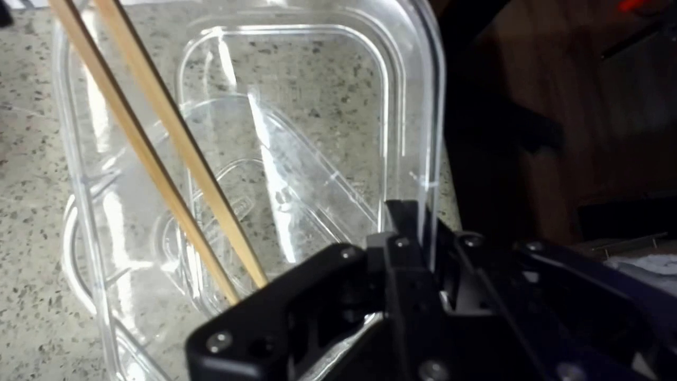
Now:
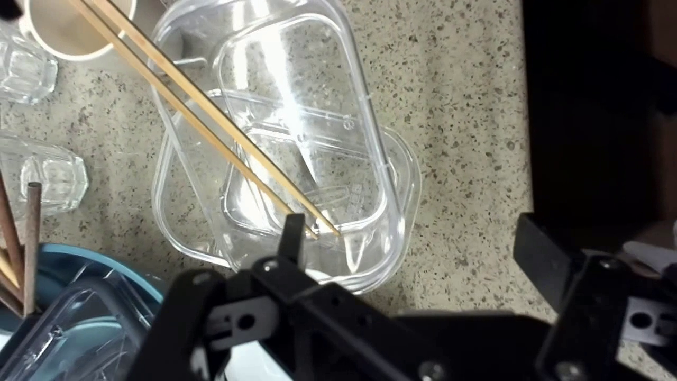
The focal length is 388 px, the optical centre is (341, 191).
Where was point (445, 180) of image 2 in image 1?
hidden
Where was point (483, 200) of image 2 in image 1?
hidden
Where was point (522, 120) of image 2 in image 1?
[452, 205]
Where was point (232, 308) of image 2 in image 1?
on the gripper
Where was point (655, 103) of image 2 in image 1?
[520, 144]
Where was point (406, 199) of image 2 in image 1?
hidden
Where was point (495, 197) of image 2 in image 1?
hidden
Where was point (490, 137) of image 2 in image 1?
hidden
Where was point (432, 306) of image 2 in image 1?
out of view
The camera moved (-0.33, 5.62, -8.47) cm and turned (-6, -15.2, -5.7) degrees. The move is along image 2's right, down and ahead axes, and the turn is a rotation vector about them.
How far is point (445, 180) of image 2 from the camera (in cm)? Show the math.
Same point in image 1: hidden, so can't triangulate
Depth by eye ≈ 35.2 cm
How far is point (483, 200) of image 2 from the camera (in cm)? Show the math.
Same point in image 1: hidden, so can't triangulate
Depth by eye ≈ 34.8 cm
